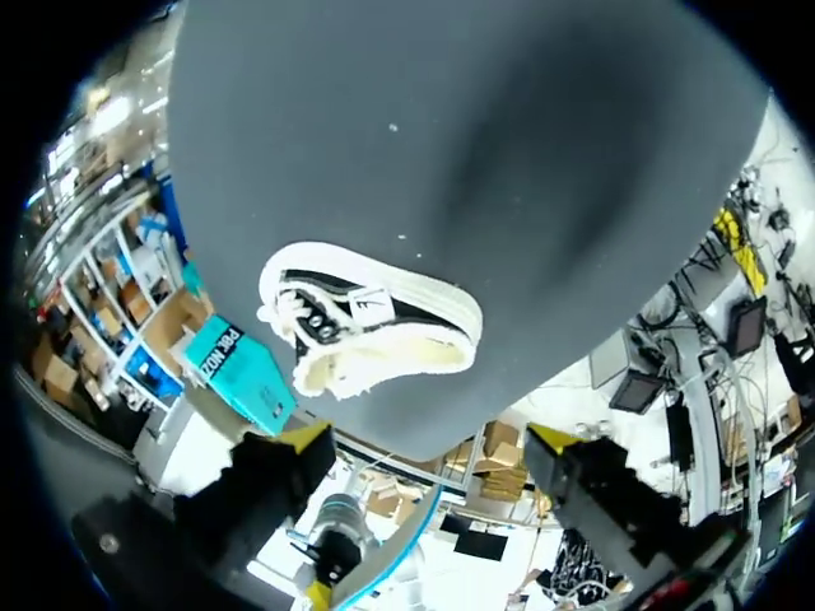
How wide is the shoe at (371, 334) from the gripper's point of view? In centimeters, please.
about 13.1 cm
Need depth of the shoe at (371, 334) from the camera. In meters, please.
about 0.206 m
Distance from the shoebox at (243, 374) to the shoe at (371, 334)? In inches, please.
about 18.5 in
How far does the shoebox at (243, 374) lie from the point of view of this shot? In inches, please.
about 19.2 in
